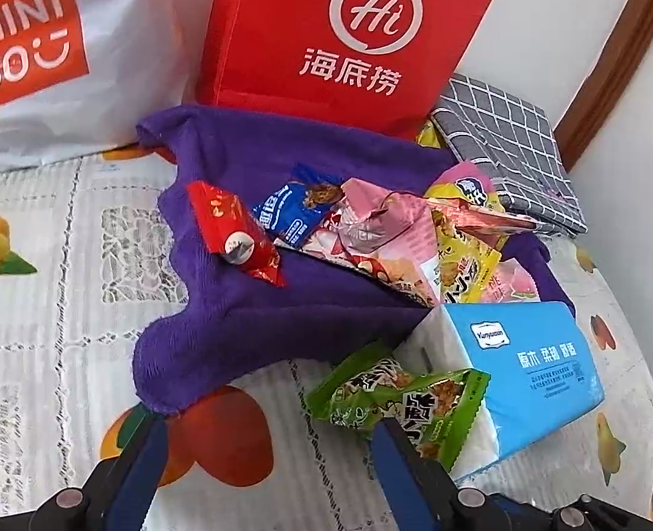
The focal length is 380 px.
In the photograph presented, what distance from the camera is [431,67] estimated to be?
325mm

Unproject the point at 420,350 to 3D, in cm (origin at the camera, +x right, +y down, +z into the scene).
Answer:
(5.4, 4.6, 20.3)

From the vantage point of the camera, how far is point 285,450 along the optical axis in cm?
16.6

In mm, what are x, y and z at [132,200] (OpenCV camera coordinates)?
(-131, -49, 233)

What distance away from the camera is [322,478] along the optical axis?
0.164 meters

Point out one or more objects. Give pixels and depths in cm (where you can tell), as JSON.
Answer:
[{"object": "purple towel", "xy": [252, 306], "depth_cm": 17.4}, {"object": "red Hi bag", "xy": [356, 13], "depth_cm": 26.1}, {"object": "grey checked cloth", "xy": [508, 148], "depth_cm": 47.4}, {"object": "green snack packet", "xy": [405, 398], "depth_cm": 15.6}, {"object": "white MINISO bag", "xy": [21, 38]}, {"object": "red packet", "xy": [237, 233], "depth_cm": 18.8}]

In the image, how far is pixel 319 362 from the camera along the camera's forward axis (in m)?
0.205

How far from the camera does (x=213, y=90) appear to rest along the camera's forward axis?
28.7 cm

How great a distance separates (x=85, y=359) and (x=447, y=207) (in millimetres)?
271

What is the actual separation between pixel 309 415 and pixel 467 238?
6.70 inches

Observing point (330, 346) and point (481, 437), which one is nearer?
point (481, 437)

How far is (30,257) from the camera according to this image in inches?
6.88

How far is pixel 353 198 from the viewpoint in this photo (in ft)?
0.751

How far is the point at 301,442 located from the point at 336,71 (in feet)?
0.967

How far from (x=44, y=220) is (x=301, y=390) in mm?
200

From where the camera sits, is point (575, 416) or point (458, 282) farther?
point (458, 282)

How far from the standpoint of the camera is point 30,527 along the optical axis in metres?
0.047

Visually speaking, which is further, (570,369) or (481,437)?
(570,369)
